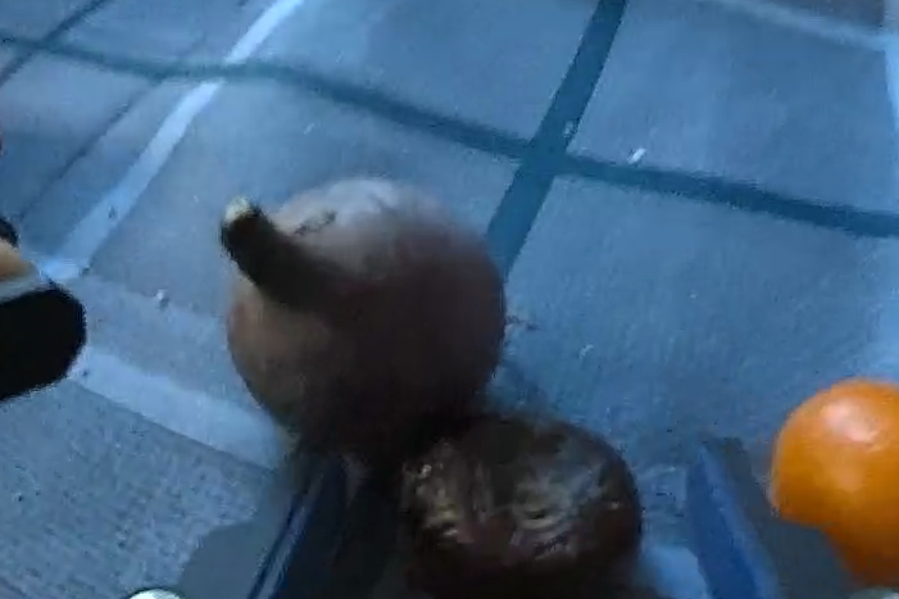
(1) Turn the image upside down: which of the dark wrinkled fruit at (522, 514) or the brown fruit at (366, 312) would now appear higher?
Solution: the dark wrinkled fruit
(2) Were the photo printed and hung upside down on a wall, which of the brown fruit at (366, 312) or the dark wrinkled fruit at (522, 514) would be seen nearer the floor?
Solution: the brown fruit
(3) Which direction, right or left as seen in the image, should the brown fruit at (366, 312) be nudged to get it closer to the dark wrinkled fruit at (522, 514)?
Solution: right
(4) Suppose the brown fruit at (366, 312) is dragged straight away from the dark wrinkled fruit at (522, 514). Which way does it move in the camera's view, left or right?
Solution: left
